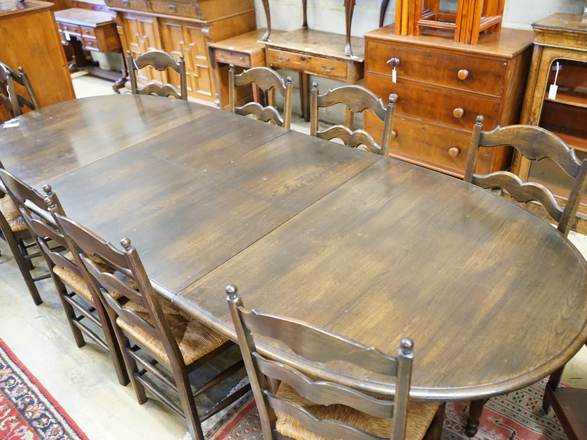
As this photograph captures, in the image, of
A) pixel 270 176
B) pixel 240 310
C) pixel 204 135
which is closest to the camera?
pixel 240 310

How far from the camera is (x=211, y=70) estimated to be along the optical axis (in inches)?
163

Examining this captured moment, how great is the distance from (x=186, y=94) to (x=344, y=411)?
2211 millimetres

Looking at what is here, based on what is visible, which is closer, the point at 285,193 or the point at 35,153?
the point at 285,193

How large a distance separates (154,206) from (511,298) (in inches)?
47.6

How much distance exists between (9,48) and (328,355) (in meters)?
3.08

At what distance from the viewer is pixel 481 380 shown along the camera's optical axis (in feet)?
3.38

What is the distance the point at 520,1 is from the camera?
2775mm

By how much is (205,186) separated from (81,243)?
604 millimetres

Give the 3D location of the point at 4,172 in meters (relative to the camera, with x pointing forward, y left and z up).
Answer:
(1.55, 0.96, 0.16)

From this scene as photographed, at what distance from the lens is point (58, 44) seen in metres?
3.20

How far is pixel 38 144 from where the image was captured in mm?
2230

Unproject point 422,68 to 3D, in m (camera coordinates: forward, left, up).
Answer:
(2.78, -0.76, 0.89)

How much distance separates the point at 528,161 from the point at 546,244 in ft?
4.77

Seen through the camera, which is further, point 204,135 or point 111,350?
point 204,135

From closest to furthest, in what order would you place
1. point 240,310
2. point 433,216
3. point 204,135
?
1. point 240,310
2. point 433,216
3. point 204,135

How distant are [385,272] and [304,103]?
302cm

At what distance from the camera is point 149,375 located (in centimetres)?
206

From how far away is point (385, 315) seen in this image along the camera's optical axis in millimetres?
1198

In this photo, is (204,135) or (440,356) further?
(204,135)

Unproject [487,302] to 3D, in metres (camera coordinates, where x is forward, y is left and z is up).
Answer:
(1.22, -0.50, -0.21)

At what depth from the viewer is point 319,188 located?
1.77 metres

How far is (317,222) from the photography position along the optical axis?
158 cm
